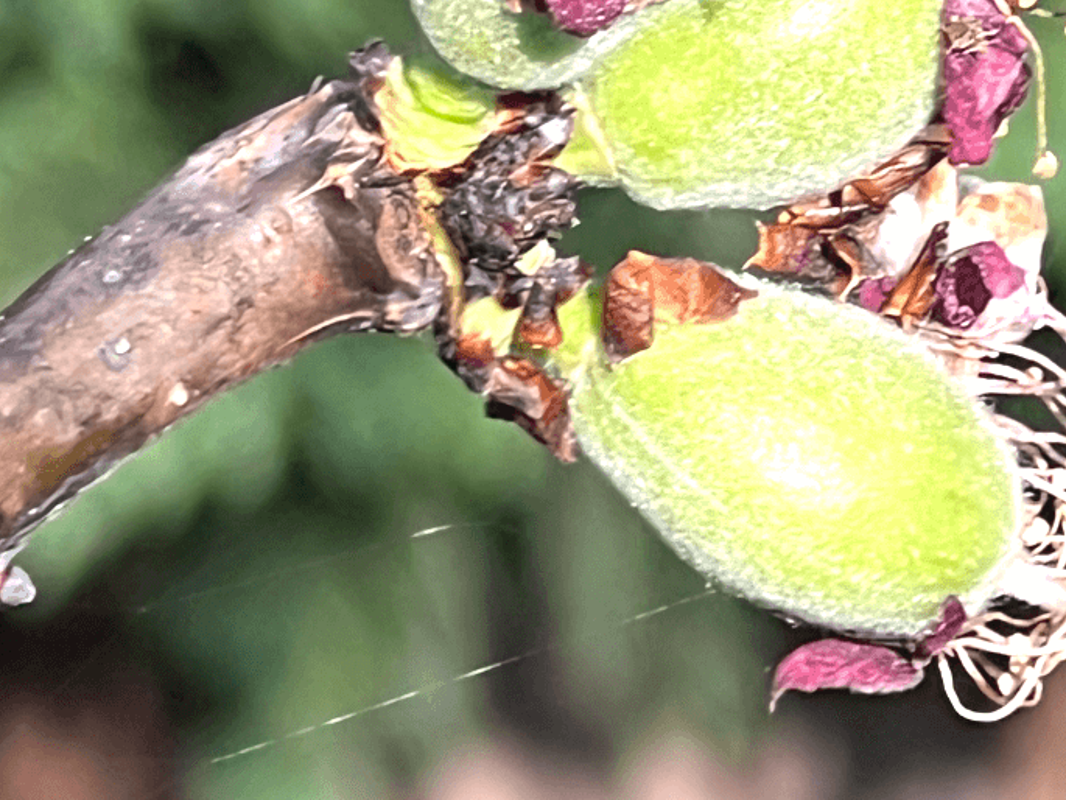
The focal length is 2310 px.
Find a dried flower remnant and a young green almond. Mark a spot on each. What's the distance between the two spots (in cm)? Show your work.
Dried flower remnant: at (1055, 466), depth ≈ 7.5 cm
Young green almond: at (794, 447), depth ≈ 6.2 cm
Gap across the image ≈ 1.0 cm
Depth gap = 7.5 − 6.2 = 1.3 cm
Distance = √(gap across the image² + depth gap²) = √(1.0² + 1.3²) = 1.6 cm
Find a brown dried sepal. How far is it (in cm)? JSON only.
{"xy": [845, 223], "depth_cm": 6.9}
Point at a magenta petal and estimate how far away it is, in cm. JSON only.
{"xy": [981, 73], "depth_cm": 6.2}
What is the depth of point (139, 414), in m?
0.060
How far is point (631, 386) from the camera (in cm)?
6.5
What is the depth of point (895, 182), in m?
0.067
